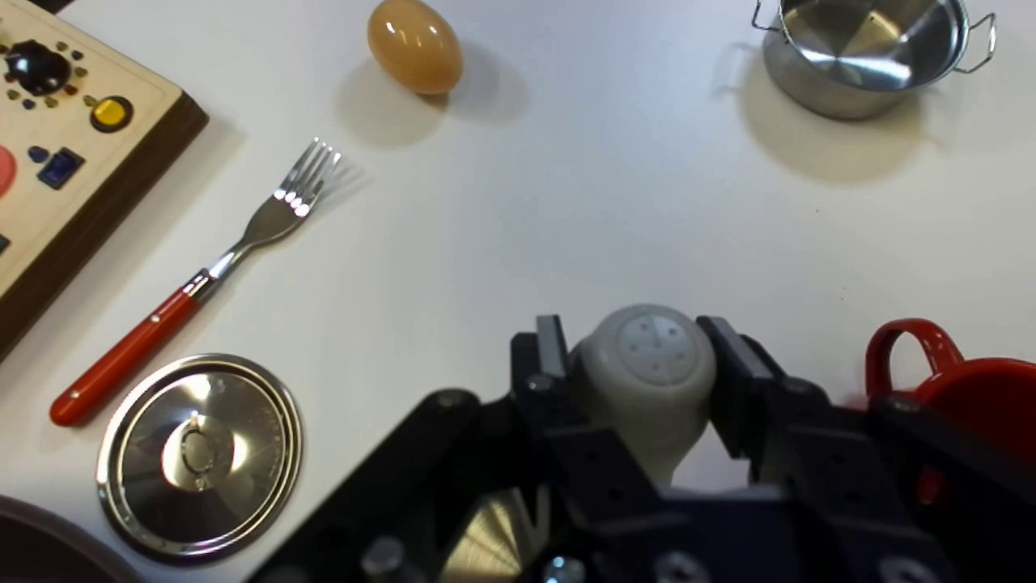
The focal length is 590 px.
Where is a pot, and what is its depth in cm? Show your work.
Position in the image: (854, 51)
Edges: (764, 59), (989, 59)
Size in the image = 989 - 764 = 225 px
Real size ≈ 14.1 cm
Depth = focal length * real size / size in the image = 590 * 14.1 / 225 = 37.0 cm
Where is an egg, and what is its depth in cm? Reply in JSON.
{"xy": [411, 39], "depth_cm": 31.4}
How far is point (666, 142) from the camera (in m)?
0.341
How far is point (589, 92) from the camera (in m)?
0.351
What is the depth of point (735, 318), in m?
0.311
